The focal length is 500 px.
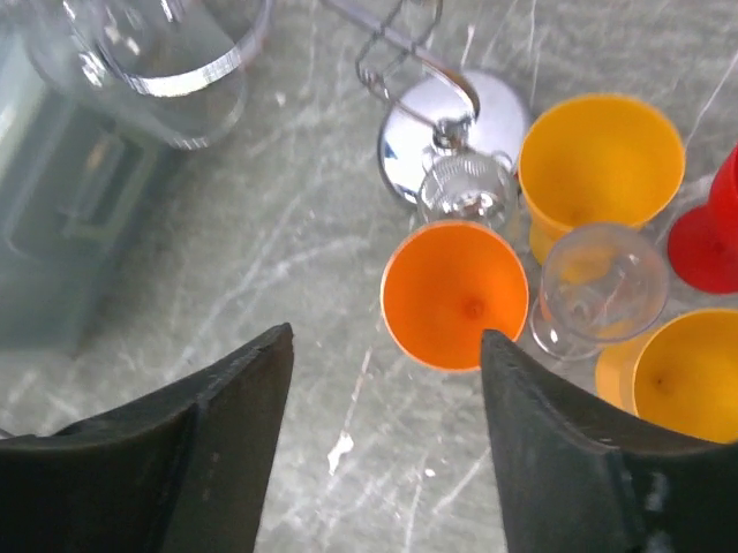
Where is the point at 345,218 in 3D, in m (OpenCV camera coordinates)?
(-0.022, -0.056, 0.489)

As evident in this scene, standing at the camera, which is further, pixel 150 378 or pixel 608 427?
pixel 150 378

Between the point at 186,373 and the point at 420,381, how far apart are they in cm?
24.1

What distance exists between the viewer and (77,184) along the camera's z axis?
1.496ft

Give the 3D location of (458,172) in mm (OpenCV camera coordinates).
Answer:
(81, -94, 448)

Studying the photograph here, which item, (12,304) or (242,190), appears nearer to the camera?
(12,304)

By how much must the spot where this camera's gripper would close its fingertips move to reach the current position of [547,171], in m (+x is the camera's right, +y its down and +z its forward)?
(0.107, -0.084, 0.155)

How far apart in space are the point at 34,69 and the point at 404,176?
30.5 cm

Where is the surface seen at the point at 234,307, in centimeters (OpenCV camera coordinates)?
(-13.3, 3.1, 51.1)

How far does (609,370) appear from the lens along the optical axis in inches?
14.50

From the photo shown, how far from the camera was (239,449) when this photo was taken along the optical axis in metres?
0.103

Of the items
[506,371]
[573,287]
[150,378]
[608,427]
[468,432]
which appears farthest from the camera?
[150,378]

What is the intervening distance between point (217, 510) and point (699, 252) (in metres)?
0.397

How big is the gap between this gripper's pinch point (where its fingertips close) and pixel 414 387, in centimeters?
30.4

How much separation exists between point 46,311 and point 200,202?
0.176 m

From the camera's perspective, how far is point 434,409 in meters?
0.432

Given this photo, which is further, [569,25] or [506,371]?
[569,25]

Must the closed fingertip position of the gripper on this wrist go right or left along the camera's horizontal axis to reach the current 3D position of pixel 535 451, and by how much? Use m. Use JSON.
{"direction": "right", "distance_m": 0.023}

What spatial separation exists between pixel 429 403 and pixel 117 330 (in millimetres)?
346

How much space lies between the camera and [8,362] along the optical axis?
481 millimetres

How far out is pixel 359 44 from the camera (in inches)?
20.39

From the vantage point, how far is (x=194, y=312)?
525mm

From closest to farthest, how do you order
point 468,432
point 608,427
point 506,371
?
point 608,427 < point 506,371 < point 468,432

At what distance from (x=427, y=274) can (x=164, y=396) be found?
23.2 cm

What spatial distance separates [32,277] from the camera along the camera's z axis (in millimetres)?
455

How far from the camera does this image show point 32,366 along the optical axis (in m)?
0.580

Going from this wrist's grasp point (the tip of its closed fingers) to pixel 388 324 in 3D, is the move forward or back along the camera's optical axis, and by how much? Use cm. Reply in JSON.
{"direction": "forward", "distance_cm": 13.6}
